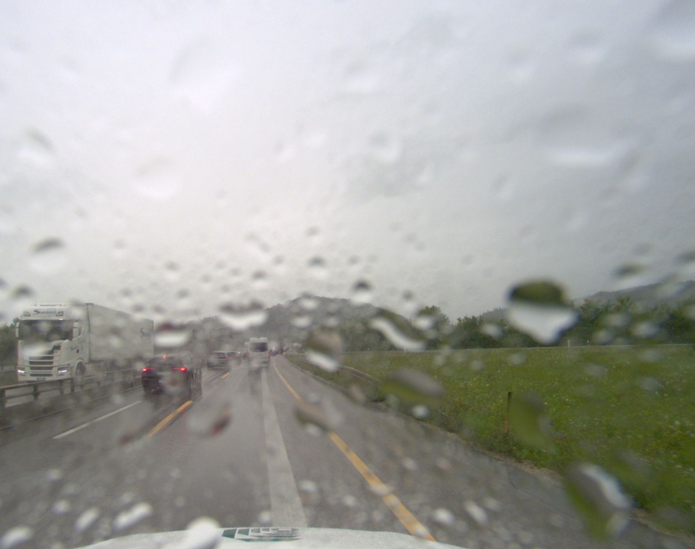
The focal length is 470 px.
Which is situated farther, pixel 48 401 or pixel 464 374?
pixel 464 374

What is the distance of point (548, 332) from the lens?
5848cm

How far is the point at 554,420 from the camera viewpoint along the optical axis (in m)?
11.4

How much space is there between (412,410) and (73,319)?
674 inches

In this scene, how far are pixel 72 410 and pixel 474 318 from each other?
199 ft

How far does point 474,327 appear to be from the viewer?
217ft

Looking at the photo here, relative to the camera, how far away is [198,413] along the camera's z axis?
15260mm

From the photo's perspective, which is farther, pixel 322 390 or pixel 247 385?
pixel 247 385

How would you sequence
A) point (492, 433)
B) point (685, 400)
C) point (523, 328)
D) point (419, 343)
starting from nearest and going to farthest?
1. point (492, 433)
2. point (685, 400)
3. point (523, 328)
4. point (419, 343)

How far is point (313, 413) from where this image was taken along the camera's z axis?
10442 millimetres

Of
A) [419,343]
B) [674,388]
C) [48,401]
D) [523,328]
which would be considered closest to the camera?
[48,401]

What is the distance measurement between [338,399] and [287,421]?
4533mm

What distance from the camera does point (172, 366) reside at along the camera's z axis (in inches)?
599

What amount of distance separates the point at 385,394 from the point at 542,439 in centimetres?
724

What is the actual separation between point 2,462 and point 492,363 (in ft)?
83.5

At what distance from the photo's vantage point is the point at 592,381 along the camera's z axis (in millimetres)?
17331

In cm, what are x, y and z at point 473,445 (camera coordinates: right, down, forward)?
(196, 270, 773)

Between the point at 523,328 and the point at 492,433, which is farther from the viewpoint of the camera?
the point at 523,328

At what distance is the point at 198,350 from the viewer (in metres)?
15.6

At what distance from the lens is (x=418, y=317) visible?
76606mm

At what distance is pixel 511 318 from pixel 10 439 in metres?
63.7

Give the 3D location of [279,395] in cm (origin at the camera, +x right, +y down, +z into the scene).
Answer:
(-218, 381, 1468)

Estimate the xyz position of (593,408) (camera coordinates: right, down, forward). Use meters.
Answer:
(5.84, 3.30, 12.52)
